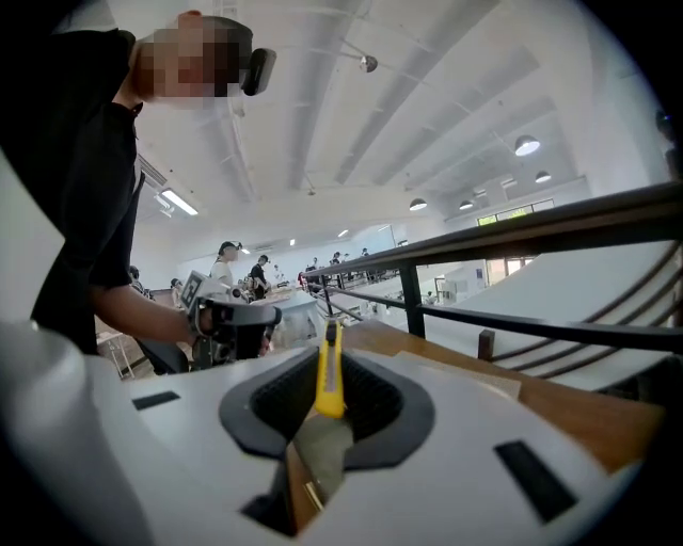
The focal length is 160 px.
| estimated depth of pixel (x=264, y=237) | 15 feet |
| estimated depth of pixel (x=258, y=195) | 13 feet |
| estimated depth of pixel (x=336, y=159) | 13 feet |
| estimated depth of pixel (x=458, y=182) | 17 feet |
